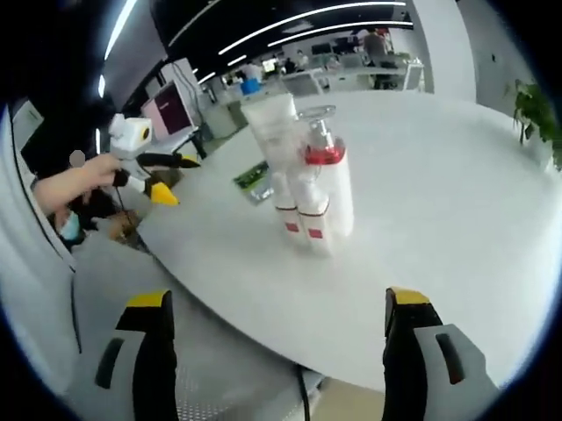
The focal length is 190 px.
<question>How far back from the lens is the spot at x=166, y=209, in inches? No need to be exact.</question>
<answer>approximately 20 inches</answer>
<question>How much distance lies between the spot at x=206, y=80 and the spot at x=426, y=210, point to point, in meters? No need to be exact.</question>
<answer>approximately 6.04 meters</answer>
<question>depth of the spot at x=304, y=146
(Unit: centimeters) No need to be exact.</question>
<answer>approximately 18 centimeters</answer>
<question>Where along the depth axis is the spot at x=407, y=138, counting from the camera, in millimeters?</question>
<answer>approximately 358 millimeters</answer>
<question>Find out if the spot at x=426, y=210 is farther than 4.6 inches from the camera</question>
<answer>yes</answer>
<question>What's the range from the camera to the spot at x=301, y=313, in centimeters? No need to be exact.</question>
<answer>approximately 19 centimeters</answer>
